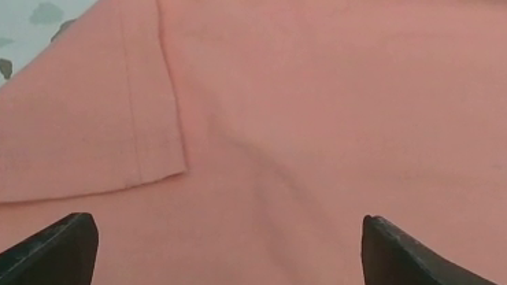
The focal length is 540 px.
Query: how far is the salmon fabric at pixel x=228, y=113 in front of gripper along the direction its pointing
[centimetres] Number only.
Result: 12.2
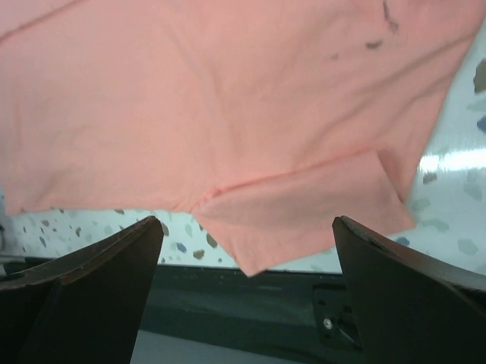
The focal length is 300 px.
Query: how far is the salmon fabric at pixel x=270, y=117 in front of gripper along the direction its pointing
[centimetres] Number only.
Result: 14.1
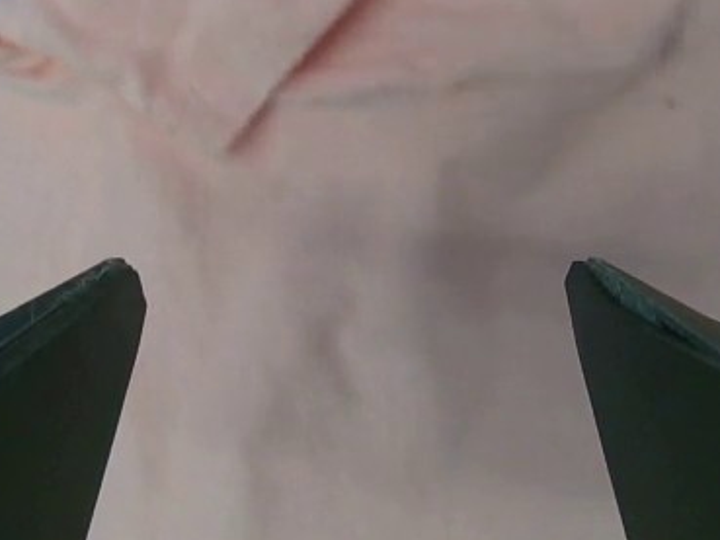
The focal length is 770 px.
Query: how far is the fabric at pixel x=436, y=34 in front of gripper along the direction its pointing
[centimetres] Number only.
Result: 7.4
